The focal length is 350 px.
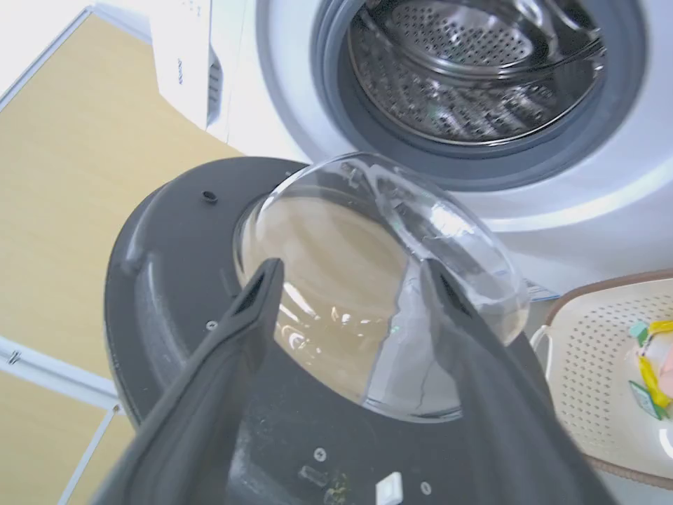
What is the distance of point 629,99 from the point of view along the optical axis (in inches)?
12.86

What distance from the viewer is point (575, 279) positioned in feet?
2.056

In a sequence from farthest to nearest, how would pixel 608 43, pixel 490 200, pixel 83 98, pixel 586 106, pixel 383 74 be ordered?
pixel 83 98 > pixel 490 200 > pixel 383 74 > pixel 586 106 > pixel 608 43

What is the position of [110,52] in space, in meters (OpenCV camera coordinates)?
(-0.698, -0.616, 1.051)

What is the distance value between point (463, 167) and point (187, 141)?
0.860 m

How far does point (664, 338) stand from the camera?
440mm

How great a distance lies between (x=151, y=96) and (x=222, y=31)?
79.7 cm

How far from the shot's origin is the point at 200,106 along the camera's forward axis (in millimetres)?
554

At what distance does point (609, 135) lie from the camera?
36.7 centimetres

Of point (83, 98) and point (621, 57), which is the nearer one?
point (621, 57)

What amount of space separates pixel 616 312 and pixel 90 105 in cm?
136.1

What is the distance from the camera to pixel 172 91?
1.811ft

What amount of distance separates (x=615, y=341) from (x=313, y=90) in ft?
2.007

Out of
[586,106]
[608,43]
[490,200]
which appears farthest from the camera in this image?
[490,200]

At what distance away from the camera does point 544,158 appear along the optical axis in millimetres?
434

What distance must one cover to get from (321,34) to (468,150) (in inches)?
10.10

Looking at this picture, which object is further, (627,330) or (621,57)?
(627,330)

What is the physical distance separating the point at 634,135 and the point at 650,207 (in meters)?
0.125

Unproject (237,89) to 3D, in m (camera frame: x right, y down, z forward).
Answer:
(-0.142, -0.234, 0.493)

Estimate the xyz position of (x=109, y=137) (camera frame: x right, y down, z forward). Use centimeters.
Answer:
(-65.3, -33.2, 99.2)

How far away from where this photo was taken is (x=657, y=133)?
343 mm

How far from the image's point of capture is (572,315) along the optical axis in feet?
1.770

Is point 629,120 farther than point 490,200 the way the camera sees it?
No
